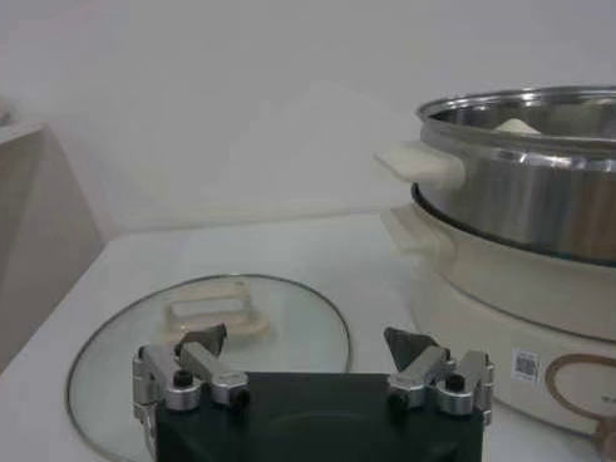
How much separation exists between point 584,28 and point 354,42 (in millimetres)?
350

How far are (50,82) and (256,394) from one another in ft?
2.098

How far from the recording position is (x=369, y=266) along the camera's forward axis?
1.818 feet

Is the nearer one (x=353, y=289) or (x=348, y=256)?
(x=353, y=289)

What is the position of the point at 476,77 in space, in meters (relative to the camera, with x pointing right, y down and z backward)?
(0.261, -0.239, -0.651)

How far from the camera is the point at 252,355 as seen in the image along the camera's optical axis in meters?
0.407

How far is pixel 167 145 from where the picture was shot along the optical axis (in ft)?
2.132

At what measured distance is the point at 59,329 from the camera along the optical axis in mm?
456

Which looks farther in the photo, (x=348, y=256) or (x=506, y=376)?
(x=348, y=256)

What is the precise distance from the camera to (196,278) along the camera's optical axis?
1.794 feet

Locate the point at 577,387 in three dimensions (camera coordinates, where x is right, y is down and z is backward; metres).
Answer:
(0.185, 0.107, -0.288)

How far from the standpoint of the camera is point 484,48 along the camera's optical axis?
63.4 cm

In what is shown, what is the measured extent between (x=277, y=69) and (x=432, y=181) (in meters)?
0.407

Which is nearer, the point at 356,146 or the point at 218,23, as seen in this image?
the point at 218,23

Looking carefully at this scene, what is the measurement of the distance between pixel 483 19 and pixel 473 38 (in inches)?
1.09

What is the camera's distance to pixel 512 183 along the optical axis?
264 millimetres

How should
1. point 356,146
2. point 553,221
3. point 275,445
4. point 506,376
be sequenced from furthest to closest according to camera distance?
point 356,146
point 506,376
point 553,221
point 275,445

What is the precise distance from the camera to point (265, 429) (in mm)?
130

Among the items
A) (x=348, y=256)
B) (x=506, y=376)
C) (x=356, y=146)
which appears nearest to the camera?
(x=506, y=376)

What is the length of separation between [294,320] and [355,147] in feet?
1.109

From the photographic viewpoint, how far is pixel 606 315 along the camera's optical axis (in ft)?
0.860

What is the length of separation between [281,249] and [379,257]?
14.4 cm

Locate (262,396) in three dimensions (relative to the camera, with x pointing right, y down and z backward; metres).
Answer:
(-0.017, 0.060, -0.150)
